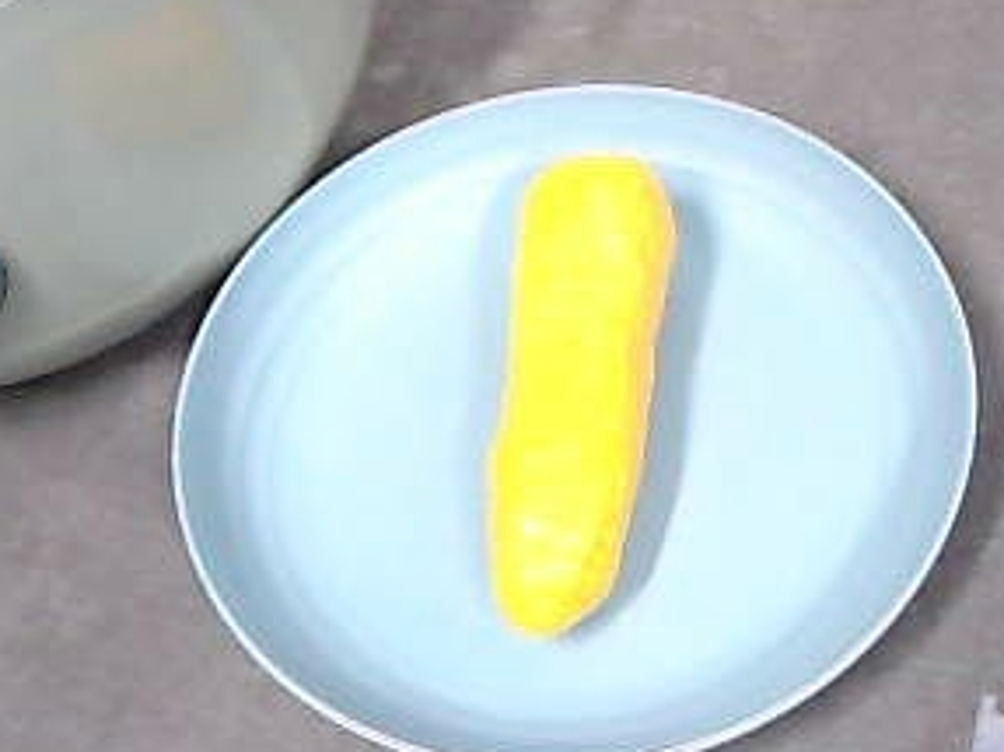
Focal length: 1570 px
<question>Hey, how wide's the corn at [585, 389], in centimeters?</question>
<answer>3.6 cm</answer>
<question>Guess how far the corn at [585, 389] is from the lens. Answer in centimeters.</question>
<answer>37.5 cm</answer>
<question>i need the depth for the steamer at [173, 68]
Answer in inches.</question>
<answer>14.8 in</answer>
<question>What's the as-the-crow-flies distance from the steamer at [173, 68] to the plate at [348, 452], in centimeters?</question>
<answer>10.7 cm</answer>
